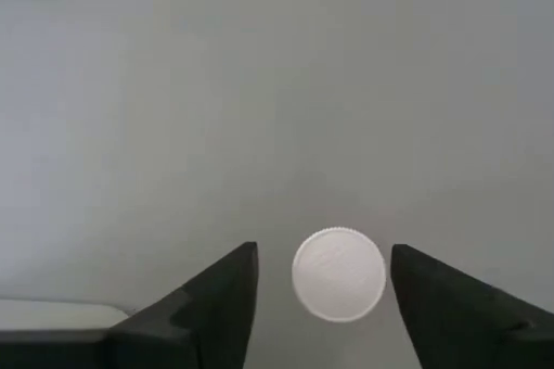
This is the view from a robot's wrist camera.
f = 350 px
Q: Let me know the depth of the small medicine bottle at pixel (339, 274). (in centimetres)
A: 9.4 cm or so.
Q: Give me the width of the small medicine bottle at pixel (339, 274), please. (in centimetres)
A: It's about 2.5 cm across.
